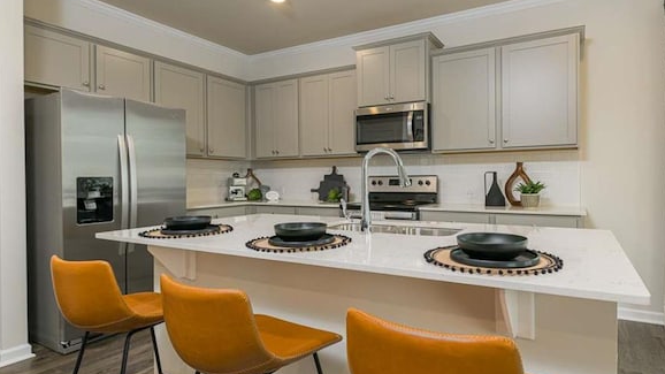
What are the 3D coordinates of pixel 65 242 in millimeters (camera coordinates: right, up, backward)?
(-1731, -358, -2761)

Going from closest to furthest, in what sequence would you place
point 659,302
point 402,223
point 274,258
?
point 274,258, point 402,223, point 659,302

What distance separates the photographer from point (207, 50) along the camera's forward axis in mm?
4808

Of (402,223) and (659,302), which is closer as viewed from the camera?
(402,223)

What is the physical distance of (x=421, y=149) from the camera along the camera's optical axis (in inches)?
149

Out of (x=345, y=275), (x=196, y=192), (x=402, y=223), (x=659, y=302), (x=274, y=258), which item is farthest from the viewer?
(x=196, y=192)

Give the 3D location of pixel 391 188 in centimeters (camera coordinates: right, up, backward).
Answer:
(60, -1, -425)

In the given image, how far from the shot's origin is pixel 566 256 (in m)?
1.29

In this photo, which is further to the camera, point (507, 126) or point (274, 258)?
point (507, 126)

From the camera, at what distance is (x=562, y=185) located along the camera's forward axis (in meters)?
3.54

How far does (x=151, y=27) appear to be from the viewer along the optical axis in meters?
4.20

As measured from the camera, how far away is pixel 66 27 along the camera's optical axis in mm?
3509

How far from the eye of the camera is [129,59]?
3735 mm

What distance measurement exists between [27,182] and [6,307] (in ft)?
2.80

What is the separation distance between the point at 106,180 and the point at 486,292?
2.67 metres

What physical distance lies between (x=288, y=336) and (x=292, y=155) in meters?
3.35

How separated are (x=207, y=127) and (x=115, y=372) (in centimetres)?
264

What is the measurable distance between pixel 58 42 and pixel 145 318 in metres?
2.60

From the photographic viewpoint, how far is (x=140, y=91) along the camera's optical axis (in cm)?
383

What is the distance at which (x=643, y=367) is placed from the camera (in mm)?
2455

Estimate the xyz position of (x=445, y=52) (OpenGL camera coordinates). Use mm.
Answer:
(987, 1171, -3671)

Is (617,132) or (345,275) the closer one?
(345,275)

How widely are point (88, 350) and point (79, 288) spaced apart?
1550mm
